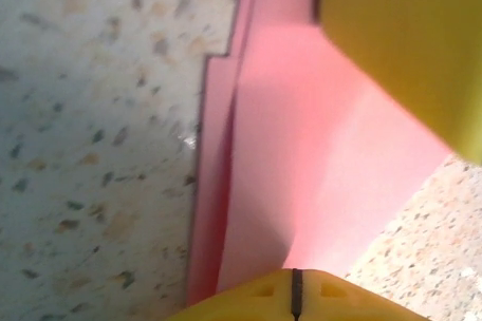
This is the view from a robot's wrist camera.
to point at the paper at (302, 152) how must the gripper move in left right and up down
(Unit: centimetres)
Answer: 0 centimetres to the right; 3 centimetres up.
